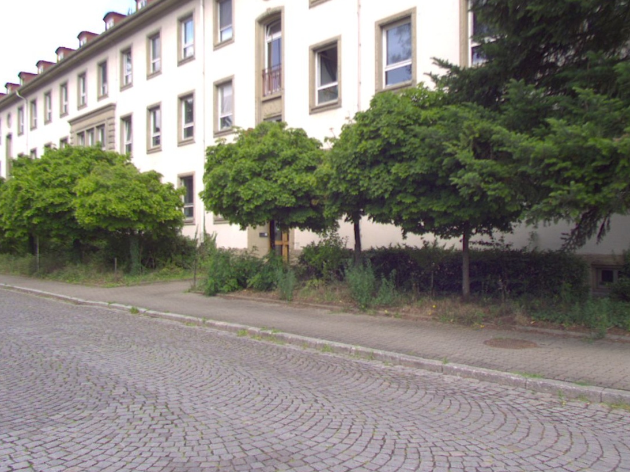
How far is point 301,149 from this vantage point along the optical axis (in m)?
14.2

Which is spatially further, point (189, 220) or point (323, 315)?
point (189, 220)

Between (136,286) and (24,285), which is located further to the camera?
(24,285)

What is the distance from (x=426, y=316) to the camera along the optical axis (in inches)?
403

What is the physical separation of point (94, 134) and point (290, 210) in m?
22.5

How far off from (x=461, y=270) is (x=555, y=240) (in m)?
2.20

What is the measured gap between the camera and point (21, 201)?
20834 millimetres

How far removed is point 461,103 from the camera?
9.89 m

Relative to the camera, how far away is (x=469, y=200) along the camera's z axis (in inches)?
371

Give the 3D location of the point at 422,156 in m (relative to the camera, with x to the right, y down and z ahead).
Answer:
(1.79, -1.28, 9.54)

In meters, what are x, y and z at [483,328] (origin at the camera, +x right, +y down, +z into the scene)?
(2.68, 1.44, 9.14)

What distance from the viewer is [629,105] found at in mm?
6167

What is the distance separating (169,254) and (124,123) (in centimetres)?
1083

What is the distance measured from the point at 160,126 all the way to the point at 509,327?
947 inches

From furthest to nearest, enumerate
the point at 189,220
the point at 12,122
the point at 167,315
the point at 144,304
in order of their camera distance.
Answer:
the point at 12,122 > the point at 189,220 > the point at 144,304 > the point at 167,315

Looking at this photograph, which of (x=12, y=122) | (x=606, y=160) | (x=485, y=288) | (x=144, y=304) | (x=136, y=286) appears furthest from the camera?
(x=12, y=122)

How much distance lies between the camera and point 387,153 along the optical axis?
33.3 ft

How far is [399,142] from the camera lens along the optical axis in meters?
9.81

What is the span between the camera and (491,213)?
975cm

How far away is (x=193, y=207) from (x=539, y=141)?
764 inches

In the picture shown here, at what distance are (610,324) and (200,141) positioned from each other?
63.2 feet

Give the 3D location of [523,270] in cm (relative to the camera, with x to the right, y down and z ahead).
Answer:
(452, 73, 1241)

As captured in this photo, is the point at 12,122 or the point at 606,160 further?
the point at 12,122
